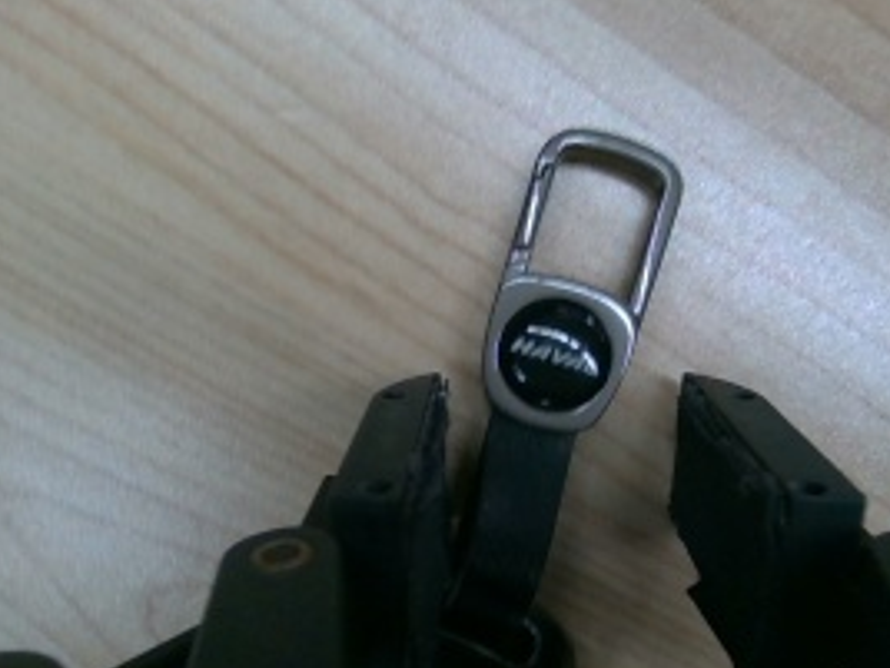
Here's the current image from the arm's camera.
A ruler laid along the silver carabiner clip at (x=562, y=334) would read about 43 millimeters.
